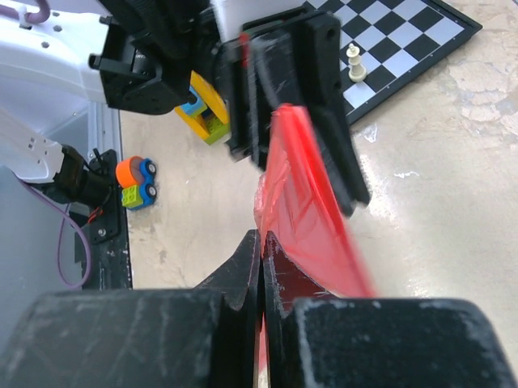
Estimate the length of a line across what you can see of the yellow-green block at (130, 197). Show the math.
Actual span ≈ 3.6 cm
Edge pixels: (127, 187), (134, 206)
Apparent span = √((134 - 127)² + (206 - 187)²) = 20 px
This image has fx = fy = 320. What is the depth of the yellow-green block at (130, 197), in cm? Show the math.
Depth = focal length × actual span / apparent span = 320 × 3.6 / 20 = 57.6 cm
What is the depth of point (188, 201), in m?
0.55
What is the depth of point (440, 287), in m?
0.36
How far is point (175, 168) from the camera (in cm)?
59.2
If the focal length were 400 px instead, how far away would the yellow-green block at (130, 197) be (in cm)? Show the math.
Depth = focal length × actual span / apparent span = 400 × 3.6 / 20 = 72.0 cm
